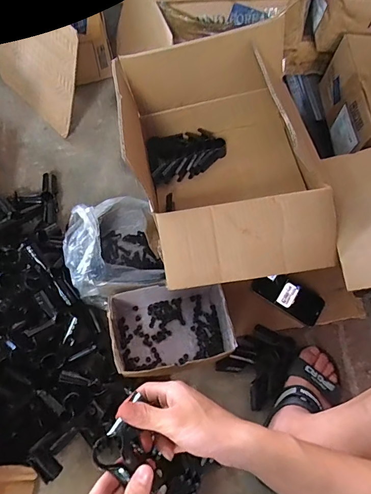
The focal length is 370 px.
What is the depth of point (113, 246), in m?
0.66
